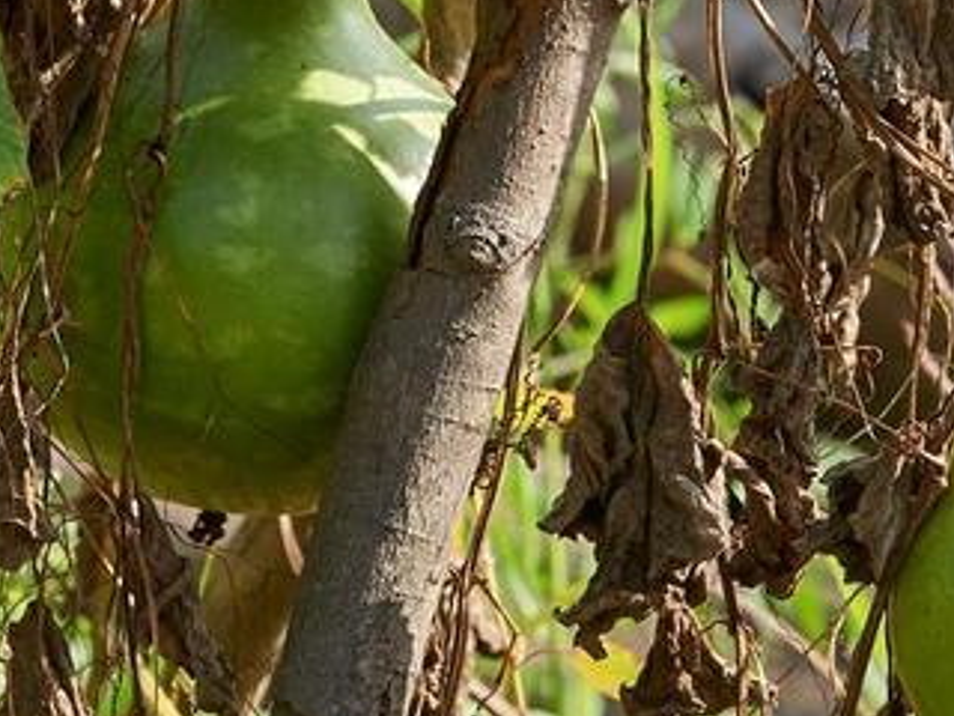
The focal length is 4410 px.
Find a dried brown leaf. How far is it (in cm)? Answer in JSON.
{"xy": [636, 478], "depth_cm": 170.5}
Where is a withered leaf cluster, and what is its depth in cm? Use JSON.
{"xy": [845, 234], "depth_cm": 173.5}
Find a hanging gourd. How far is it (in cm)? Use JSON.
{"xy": [234, 219], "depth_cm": 169.5}
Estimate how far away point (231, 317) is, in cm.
169.0
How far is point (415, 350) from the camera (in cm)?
167.2
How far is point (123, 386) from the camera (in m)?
1.706
